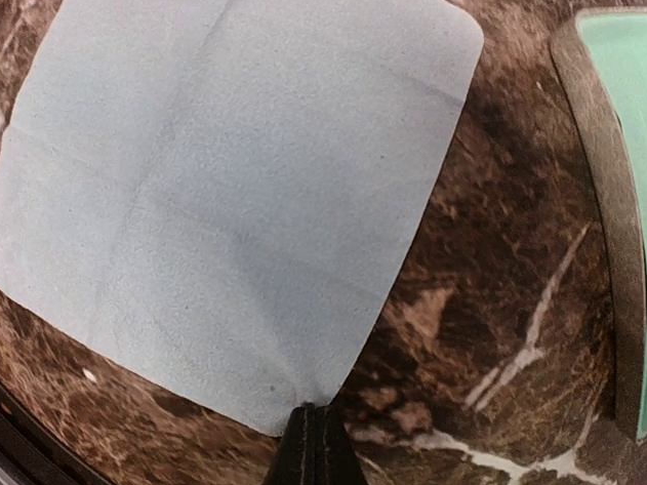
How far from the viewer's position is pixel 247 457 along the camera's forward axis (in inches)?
3.78

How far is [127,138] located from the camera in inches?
3.32

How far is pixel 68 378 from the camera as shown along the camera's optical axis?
0.299 feet

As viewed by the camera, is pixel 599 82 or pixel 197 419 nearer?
pixel 599 82

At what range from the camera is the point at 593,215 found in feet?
0.30

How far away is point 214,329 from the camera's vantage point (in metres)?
0.09

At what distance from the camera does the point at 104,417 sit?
0.09 metres

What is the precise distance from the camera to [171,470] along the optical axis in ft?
0.32

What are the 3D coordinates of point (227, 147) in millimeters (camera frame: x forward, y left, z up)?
(86, 25, 25)

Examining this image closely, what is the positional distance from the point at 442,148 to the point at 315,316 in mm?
56

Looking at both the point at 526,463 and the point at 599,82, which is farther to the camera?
the point at 526,463

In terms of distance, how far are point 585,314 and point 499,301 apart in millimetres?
39

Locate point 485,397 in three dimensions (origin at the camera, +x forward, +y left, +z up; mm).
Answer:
(97, -52, -49)

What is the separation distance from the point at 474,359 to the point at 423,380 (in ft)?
0.06

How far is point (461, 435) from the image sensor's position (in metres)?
0.10

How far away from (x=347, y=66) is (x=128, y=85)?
0.06m

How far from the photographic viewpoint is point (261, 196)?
88 mm

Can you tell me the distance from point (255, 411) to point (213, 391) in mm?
14

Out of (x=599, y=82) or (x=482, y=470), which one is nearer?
(x=599, y=82)

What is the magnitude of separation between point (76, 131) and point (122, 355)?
6.9 cm

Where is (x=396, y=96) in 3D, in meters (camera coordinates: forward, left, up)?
(0.086, -0.019, 0.038)
